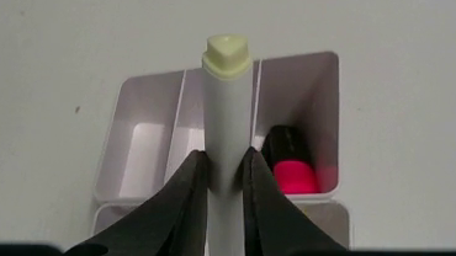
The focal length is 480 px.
how wide the yellow cap located at (227, 59) is?
=> Approx. 12 mm.
closer one? the yellow cap located at (227, 59) / the pink highlighter
=> The yellow cap.
